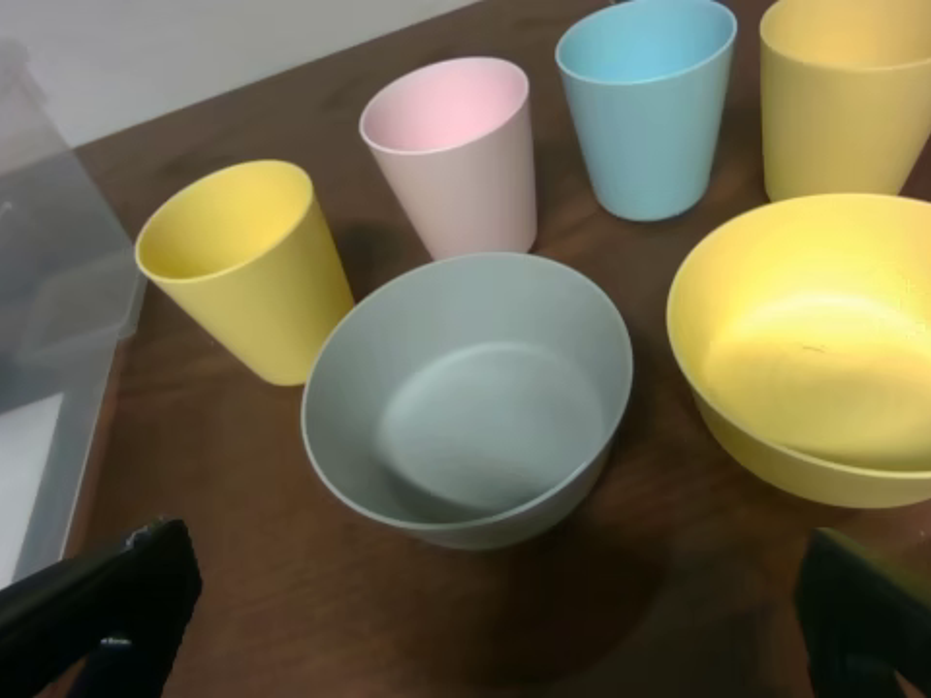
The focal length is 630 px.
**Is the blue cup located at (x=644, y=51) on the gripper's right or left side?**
right

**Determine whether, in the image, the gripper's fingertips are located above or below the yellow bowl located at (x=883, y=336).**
below

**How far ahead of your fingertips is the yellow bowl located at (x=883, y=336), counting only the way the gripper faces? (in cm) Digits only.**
15.2

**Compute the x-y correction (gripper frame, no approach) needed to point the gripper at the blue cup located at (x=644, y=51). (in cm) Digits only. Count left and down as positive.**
(-7.4, -7.5)

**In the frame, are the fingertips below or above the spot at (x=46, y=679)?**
above

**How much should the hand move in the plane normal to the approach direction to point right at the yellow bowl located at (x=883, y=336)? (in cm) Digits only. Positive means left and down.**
(-15.3, 2.6)

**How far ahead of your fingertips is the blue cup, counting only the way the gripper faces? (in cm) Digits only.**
26.2

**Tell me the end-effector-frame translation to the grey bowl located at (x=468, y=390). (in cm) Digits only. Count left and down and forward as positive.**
(0.9, 6.0, 16.9)

